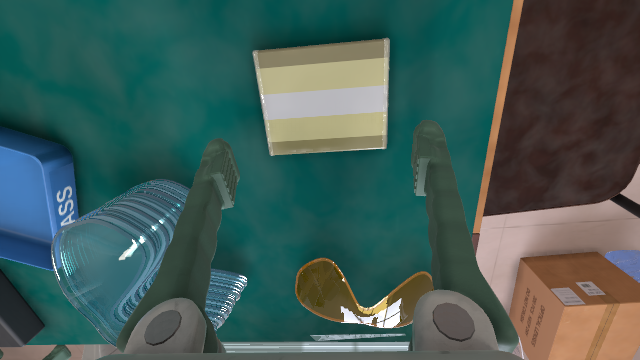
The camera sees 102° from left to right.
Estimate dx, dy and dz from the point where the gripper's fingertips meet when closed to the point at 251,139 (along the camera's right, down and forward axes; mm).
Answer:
(-59, -15, 48)

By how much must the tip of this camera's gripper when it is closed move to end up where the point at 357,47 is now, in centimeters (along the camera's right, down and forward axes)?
(2.5, -7.4, 0.8)

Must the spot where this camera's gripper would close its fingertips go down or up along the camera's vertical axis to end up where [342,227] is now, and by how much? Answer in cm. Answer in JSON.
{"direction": "down", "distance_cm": 6.5}

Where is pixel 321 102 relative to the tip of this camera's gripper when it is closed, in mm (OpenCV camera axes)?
(0, -40, 25)

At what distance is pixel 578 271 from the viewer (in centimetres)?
105.8

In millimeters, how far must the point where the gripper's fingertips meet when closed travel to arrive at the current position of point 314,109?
45

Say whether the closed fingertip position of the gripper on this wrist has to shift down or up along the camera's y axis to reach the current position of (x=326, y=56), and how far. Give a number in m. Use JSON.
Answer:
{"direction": "up", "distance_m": 0.069}

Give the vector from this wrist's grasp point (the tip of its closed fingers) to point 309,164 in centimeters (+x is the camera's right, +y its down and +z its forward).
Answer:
(-1.0, 0.5, 5.4)

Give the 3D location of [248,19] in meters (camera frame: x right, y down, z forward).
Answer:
(-0.051, -0.114, 0.186)

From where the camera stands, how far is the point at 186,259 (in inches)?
3.76

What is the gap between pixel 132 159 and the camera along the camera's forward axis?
0.780ft

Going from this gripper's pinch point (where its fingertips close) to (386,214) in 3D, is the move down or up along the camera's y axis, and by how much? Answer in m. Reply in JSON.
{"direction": "down", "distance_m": 0.052}

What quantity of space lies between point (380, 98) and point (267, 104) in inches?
3.41

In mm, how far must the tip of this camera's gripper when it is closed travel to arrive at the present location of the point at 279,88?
63

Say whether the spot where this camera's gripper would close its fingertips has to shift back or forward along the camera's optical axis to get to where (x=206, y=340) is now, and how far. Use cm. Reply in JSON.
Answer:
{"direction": "back", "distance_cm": 9.9}

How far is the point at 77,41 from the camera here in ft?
0.651

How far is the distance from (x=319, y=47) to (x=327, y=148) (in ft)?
0.245

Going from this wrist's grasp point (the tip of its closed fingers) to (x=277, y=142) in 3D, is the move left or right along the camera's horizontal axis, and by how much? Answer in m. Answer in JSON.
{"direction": "left", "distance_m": 0.036}

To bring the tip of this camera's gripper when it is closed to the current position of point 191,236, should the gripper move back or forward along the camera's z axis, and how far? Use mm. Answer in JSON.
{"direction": "back", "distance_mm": 70}

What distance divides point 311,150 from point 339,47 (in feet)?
0.259
